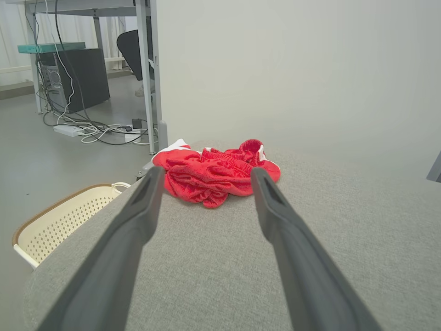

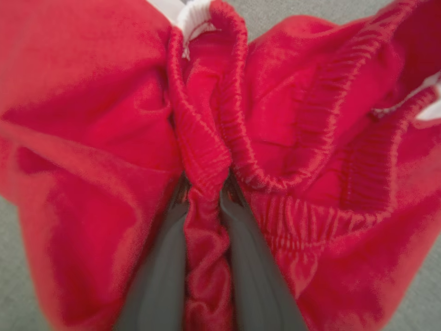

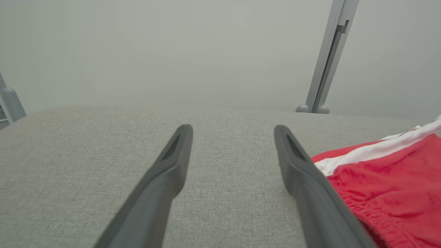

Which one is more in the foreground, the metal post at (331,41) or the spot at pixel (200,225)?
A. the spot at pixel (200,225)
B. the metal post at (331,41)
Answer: A.
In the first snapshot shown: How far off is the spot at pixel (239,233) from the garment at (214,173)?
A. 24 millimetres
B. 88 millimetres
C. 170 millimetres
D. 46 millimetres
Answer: B.
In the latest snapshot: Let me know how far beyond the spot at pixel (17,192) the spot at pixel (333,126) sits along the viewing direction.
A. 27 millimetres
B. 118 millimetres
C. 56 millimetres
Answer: B.
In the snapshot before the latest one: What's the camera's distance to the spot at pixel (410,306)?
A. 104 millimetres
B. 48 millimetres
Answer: A.
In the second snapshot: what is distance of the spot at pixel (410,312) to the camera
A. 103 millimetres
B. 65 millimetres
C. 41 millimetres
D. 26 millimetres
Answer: A.
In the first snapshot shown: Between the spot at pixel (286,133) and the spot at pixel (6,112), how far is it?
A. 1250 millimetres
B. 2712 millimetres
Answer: B.
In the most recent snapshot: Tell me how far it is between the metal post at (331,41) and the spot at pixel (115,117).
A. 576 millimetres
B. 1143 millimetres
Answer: A.
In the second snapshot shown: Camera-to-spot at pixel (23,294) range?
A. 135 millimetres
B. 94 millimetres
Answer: B.
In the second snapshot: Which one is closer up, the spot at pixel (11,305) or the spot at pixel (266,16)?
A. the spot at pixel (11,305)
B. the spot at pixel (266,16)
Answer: A.
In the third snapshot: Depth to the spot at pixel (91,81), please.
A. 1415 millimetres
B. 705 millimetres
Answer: B.
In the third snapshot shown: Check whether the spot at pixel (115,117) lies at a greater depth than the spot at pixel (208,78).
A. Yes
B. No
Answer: B.
